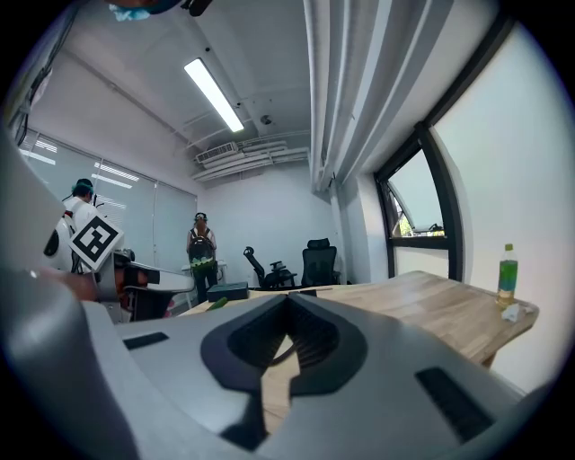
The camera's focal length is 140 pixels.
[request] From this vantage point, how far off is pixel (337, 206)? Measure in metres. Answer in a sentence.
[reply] It's about 2.06m away.
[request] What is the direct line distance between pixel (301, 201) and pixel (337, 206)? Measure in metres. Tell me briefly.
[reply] roughly 0.79m
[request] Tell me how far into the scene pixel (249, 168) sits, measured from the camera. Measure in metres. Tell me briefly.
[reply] About 2.65m.
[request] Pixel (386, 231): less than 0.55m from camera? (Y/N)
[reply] N
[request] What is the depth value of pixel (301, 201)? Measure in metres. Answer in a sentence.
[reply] Its depth is about 2.64m.
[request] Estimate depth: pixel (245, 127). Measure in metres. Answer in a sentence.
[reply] It's about 2.21m away.
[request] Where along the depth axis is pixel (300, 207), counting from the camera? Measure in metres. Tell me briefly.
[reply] About 2.63m from the camera.
